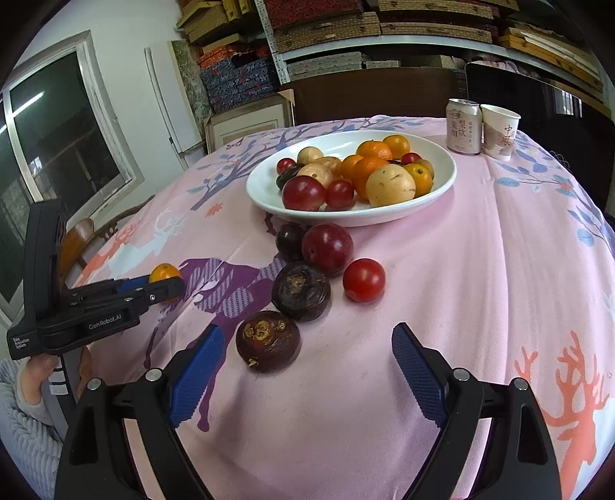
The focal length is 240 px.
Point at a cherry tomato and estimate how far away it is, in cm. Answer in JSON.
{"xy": [364, 280], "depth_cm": 15.0}
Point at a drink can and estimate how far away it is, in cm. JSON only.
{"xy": [464, 117], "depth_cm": 25.5}
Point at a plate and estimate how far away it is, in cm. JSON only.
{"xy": [340, 144], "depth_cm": 35.1}
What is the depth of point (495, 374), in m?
0.095
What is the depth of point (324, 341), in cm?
14.9
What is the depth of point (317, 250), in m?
0.170
